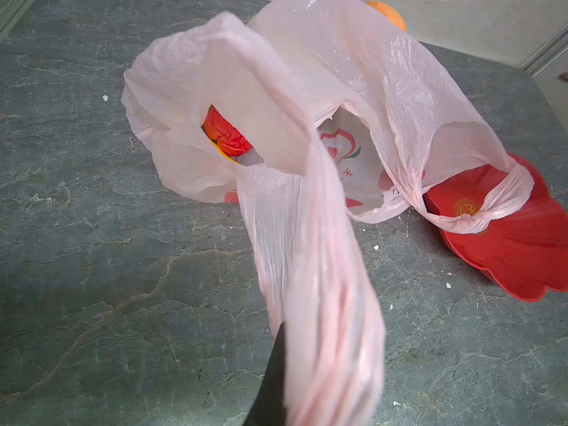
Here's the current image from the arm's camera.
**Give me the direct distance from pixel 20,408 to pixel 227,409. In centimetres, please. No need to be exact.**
17 centimetres

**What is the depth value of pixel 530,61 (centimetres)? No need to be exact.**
63 centimetres

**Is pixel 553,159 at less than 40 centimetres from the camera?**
No

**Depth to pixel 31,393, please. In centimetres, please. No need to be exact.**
22 centimetres

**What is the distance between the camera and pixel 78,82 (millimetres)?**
341 millimetres

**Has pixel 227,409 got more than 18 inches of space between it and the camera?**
No

